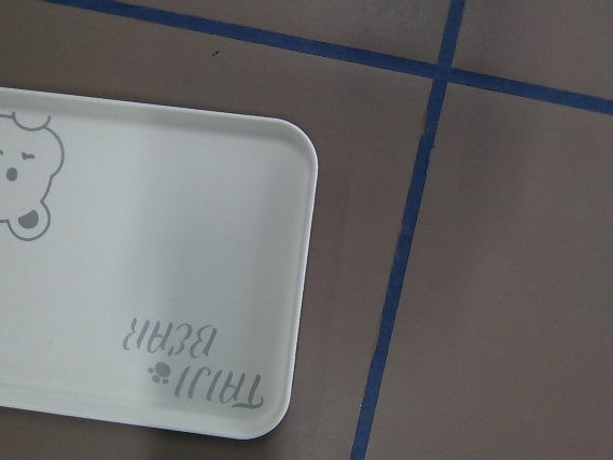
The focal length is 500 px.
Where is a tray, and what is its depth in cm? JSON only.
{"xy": [148, 225], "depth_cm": 35.6}
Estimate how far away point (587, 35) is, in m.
0.35
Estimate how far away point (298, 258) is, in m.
0.35
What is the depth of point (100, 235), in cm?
35.7
